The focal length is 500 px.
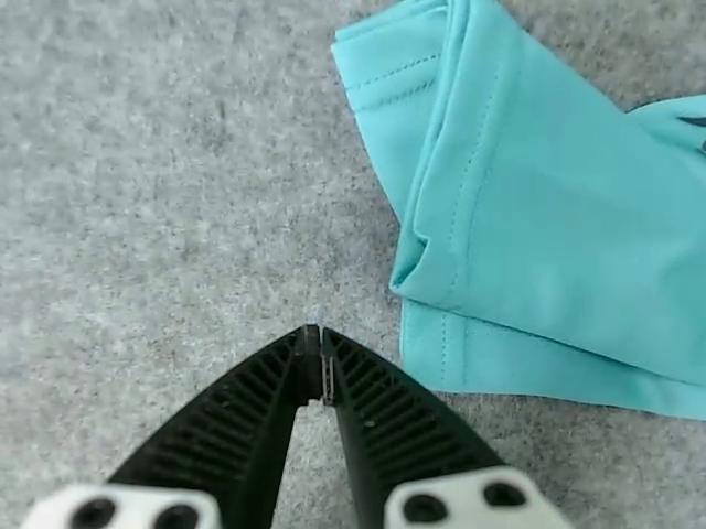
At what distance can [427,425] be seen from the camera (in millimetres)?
92

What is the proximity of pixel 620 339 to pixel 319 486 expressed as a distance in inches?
4.31

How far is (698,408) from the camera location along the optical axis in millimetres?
166

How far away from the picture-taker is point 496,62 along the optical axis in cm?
13.8

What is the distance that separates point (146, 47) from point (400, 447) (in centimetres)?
13.2

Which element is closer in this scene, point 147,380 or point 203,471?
point 203,471

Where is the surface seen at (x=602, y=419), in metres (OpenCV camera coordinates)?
(0.090, 0.055, 0.173)

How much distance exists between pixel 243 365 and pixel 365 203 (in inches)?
2.73

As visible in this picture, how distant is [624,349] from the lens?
15.6 cm

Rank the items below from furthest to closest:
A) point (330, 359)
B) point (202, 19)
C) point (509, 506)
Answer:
1. point (202, 19)
2. point (330, 359)
3. point (509, 506)

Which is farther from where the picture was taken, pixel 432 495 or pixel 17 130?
pixel 17 130

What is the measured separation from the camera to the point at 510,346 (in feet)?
0.512

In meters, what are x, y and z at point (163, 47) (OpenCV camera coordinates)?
(-0.052, -0.062, 0.148)

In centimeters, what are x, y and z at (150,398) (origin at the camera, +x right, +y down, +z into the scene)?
(-6.3, 4.7, 16.7)

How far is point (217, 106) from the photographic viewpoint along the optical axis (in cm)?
15.1

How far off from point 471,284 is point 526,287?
0.017m

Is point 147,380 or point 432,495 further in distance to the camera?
point 147,380

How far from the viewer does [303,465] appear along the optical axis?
0.173 metres

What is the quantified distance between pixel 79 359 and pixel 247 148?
88mm

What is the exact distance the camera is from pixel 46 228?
0.157m

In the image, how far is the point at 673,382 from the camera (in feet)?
0.536

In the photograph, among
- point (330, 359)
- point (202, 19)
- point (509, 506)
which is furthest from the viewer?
point (202, 19)
